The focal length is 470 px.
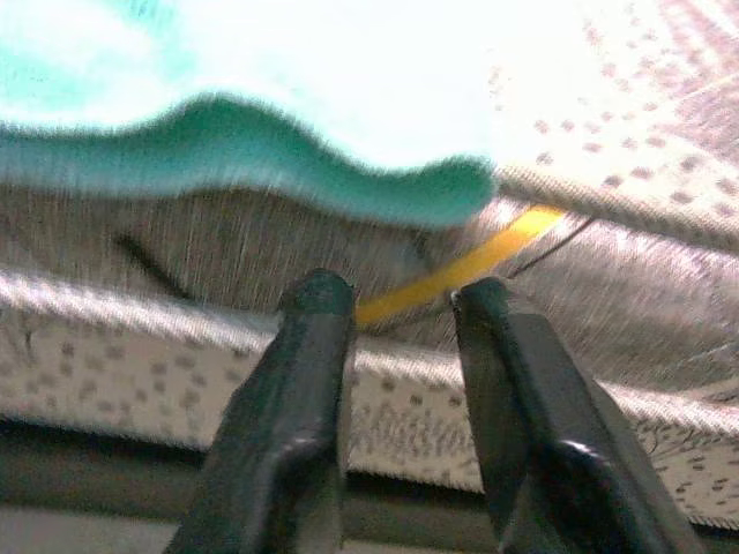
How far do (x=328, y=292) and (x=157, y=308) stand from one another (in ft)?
0.265

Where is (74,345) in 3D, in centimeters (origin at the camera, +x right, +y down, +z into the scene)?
(-10.0, 2.4, 16.3)

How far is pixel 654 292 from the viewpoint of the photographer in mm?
145

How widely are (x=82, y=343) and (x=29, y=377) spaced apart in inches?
2.01

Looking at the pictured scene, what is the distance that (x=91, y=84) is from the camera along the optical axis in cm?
10.0

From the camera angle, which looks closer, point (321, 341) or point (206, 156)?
point (321, 341)

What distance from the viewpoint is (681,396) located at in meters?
0.173

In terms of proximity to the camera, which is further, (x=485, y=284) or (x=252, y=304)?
(x=252, y=304)

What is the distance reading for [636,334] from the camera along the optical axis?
153mm

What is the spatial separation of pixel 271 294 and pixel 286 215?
29 mm

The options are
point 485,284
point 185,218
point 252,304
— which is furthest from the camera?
point 252,304

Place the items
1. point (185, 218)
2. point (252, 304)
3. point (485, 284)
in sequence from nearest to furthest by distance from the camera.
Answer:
point (485, 284) < point (185, 218) < point (252, 304)

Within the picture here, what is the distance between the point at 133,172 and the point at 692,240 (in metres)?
0.154

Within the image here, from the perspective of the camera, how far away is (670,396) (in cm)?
17.3

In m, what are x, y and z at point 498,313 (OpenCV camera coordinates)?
(0.021, 0.006, 0.077)

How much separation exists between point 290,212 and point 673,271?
0.115 meters

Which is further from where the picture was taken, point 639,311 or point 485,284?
point 639,311

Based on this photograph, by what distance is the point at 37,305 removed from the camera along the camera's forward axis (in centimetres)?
14.2

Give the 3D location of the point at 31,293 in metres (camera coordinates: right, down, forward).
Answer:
(-0.098, 0.005, 0.138)

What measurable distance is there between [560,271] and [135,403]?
0.175 meters

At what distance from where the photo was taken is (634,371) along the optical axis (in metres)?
0.164

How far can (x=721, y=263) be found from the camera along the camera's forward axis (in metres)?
0.144

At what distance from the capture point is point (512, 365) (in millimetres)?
67
